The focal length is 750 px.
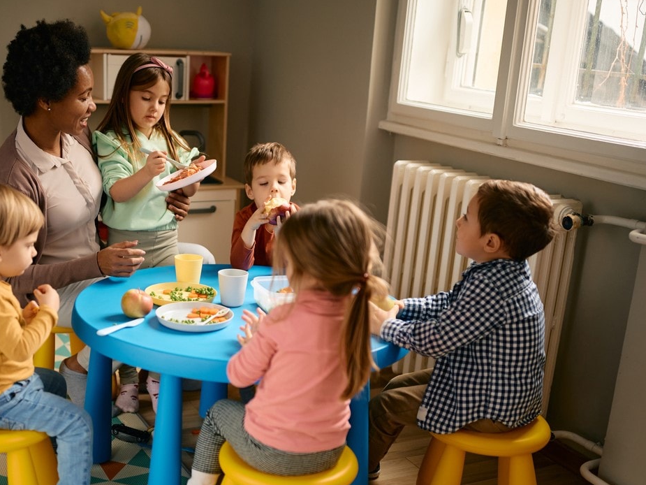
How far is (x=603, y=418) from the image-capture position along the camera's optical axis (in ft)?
7.84

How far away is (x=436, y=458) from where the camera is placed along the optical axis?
2047 millimetres

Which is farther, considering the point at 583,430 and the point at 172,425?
the point at 583,430

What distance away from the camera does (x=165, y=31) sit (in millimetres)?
3772

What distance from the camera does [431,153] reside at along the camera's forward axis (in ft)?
9.77

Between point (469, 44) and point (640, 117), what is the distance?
33.2 inches

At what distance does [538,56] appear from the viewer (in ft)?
8.54

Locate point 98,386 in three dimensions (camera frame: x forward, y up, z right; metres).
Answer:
(2.14, -0.42, -0.65)

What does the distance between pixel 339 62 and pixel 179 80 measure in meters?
0.86

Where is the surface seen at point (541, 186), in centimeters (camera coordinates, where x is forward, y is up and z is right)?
(252, 19, 72)

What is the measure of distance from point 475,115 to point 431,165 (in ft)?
0.79

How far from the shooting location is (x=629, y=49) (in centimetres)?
238

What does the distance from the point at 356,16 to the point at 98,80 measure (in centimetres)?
128

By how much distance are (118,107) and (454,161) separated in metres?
1.26

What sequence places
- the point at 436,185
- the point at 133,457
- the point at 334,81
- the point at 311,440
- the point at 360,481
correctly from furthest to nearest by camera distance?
the point at 334,81 > the point at 436,185 > the point at 133,457 > the point at 360,481 > the point at 311,440

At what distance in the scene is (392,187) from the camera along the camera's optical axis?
9.42ft

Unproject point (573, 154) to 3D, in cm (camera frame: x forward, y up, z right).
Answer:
(237, 28, 78)

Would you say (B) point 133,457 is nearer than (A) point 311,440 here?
No

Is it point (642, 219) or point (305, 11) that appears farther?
point (305, 11)

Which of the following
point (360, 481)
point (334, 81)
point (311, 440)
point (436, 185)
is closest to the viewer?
point (311, 440)

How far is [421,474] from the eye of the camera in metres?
2.10

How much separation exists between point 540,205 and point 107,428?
4.59 ft

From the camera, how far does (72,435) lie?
172 centimetres
